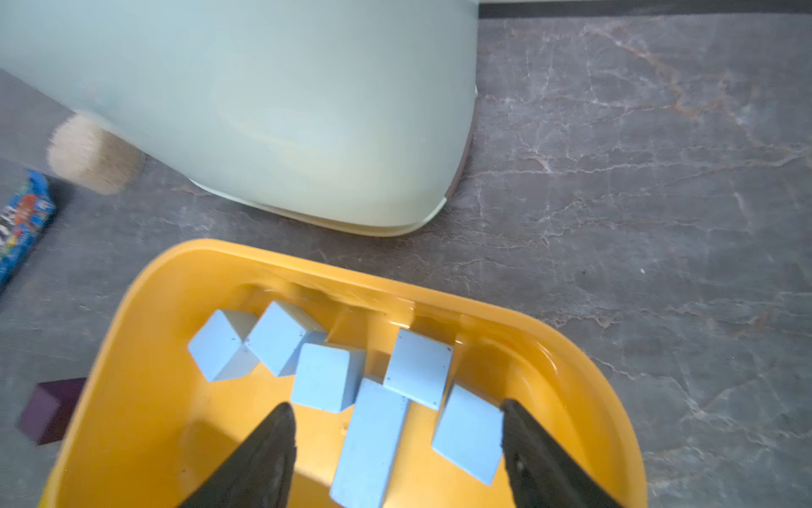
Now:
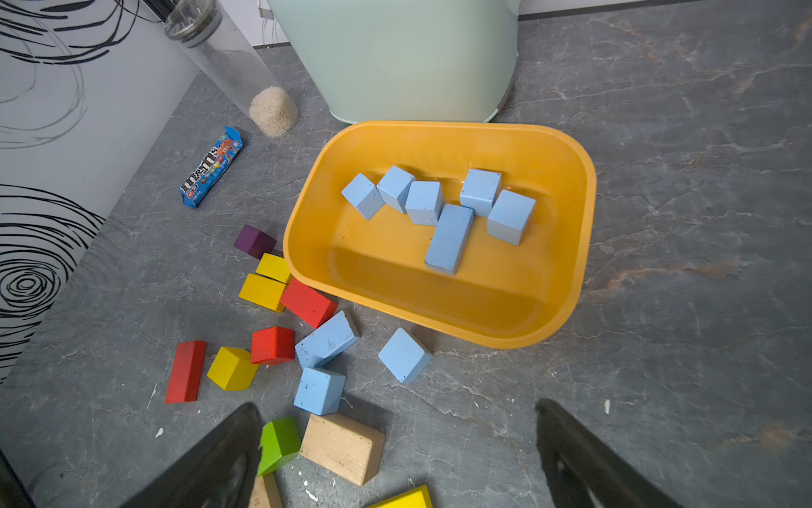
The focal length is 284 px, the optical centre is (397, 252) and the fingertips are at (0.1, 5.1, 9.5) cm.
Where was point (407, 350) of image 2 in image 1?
out of view
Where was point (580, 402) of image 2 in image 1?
out of view
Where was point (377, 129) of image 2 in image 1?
[230, 256]
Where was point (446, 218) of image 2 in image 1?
[365, 413]
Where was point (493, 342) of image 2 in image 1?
out of view
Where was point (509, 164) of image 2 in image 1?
[465, 319]
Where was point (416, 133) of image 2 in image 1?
[300, 272]
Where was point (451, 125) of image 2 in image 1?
[356, 277]
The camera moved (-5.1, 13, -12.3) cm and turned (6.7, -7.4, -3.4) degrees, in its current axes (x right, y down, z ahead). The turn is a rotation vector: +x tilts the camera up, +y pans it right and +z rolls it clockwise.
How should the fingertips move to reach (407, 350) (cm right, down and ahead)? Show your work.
In image 1: out of view, so can't triangulate
Depth by eye: about 23.1 cm
Right of the camera: about 0.8 cm
Down from the camera: about 7.4 cm
From the fingertips = (right, down, depth) - fingertips = (0.8, 7.4, 23.1) - (0.1, 5.1, 9.5) = (0.7, 2.3, 13.6) cm
Between the fingers? no
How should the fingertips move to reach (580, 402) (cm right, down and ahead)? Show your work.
In image 1: out of view, so can't triangulate
Depth by eye: about 20.7 cm
Right of the camera: about 13.4 cm
Down from the camera: about 10.2 cm
From the fingertips = (right, down, depth) - fingertips = (13.4, 10.2, 20.7) - (0.1, 5.1, 9.5) = (13.3, 5.1, 11.2) cm
Between the fingers? no
